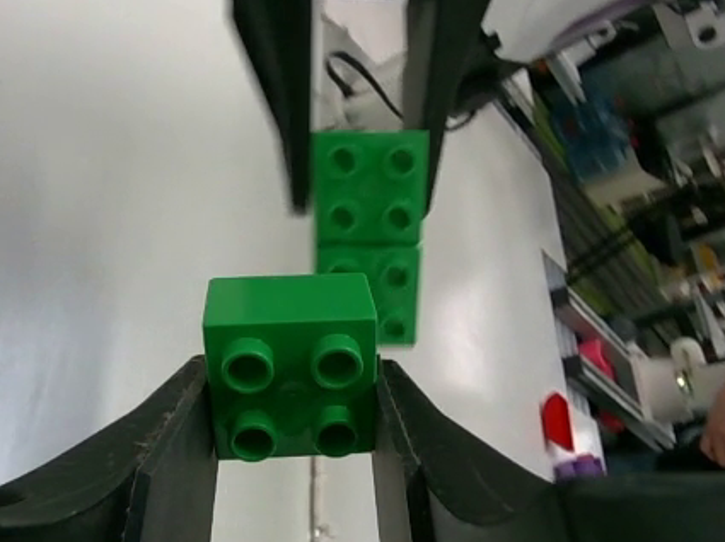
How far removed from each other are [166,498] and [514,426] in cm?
65.8

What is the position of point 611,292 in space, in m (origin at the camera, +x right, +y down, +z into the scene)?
(1.496, 0.131, 4.097)

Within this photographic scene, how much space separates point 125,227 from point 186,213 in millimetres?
51

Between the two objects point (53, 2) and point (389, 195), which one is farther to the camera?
point (53, 2)

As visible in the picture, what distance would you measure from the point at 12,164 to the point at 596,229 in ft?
14.63

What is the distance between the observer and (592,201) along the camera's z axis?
4623mm

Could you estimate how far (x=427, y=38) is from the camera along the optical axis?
0.20m

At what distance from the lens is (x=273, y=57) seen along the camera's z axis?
7.39 inches

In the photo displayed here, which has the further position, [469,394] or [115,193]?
[469,394]

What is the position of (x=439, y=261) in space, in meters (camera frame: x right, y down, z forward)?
(0.078, -0.009, 0.692)

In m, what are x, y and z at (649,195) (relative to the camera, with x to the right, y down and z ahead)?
(1.933, -0.510, 4.628)

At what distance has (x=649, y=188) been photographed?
458.2cm

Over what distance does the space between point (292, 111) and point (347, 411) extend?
102mm

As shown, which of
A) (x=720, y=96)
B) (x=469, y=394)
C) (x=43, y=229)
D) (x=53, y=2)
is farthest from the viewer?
(x=720, y=96)

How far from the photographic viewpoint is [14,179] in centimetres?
31.7

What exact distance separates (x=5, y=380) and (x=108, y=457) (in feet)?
0.75

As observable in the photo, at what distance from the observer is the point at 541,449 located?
748 millimetres

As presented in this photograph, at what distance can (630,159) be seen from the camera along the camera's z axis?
4.48m

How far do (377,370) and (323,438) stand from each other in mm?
18

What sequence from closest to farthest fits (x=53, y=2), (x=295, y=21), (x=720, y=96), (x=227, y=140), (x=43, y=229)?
1. (x=295, y=21)
2. (x=43, y=229)
3. (x=53, y=2)
4. (x=227, y=140)
5. (x=720, y=96)

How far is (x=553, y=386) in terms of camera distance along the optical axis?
851mm

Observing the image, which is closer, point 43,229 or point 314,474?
point 43,229

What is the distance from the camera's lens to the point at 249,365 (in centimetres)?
11.9
